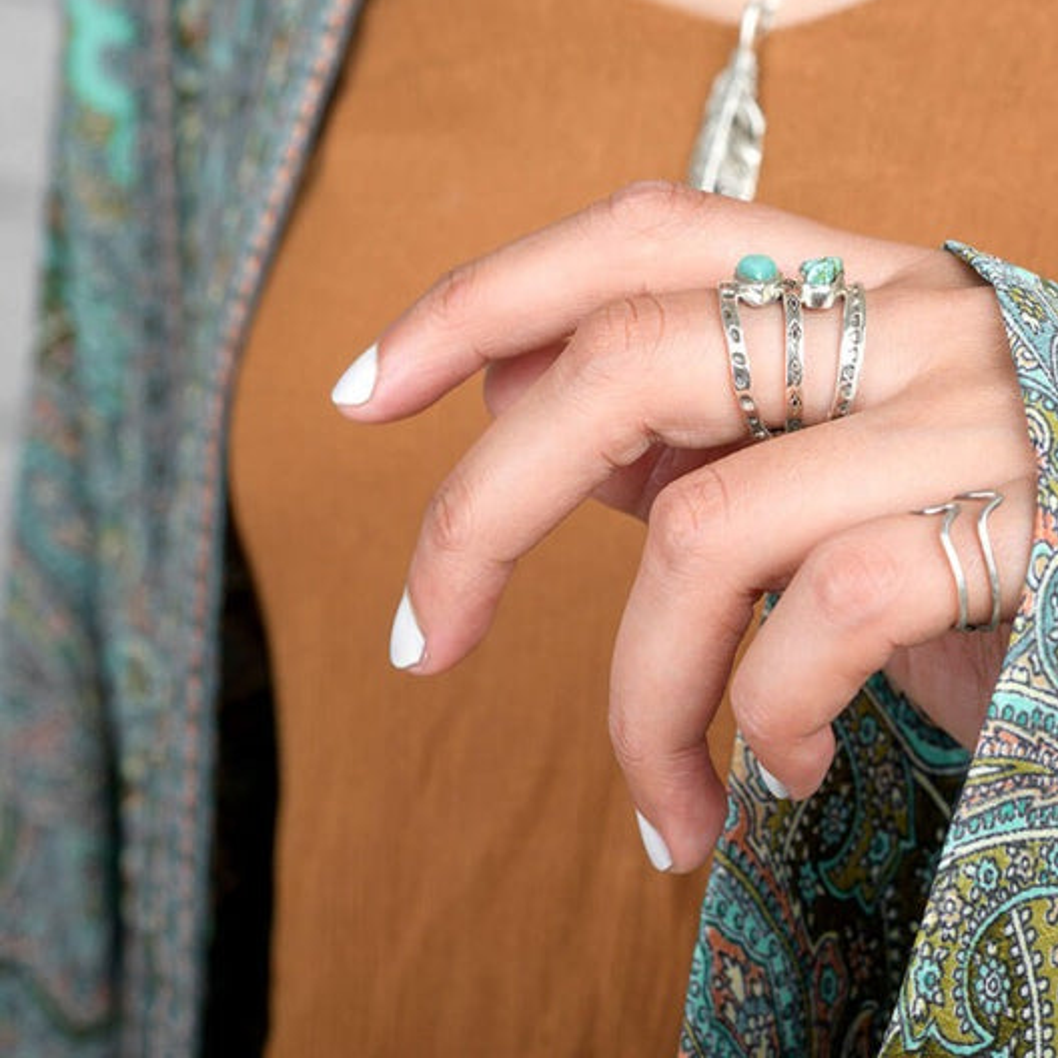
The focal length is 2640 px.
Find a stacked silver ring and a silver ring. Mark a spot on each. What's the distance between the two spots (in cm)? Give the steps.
Stacked silver ring: at (794, 307), depth ≈ 30.7 cm
Silver ring: at (740, 359), depth ≈ 30.4 cm
Difference in the image plane ≈ 0.9 cm
Depth difference = 30.7 − 30.4 = 0.3 cm
Distance = √(difference in the image plane² + depth difference²) = √(0.9² + 0.3²) = 0.9 cm
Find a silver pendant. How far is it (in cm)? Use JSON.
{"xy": [732, 121], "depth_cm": 42.3}
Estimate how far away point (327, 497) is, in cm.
45.4
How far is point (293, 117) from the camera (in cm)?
49.1
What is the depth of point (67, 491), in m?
0.562
